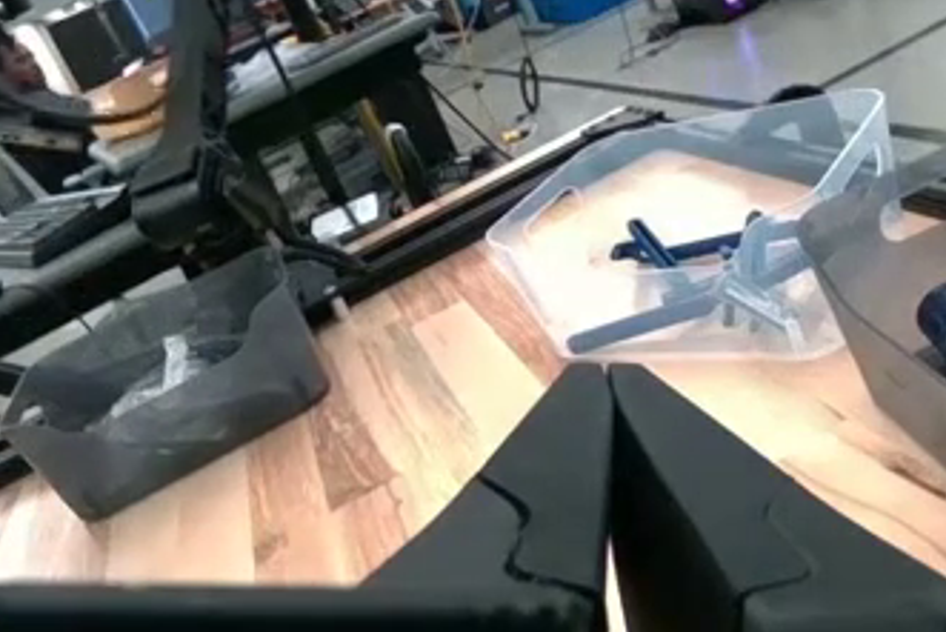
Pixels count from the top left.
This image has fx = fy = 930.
**Can you tell how far the grey bin at (241, 381) is from the camera?**
About 59.3 cm

**In the real world, how wide is the grey bin at (241, 381)?**
About 18.1 cm

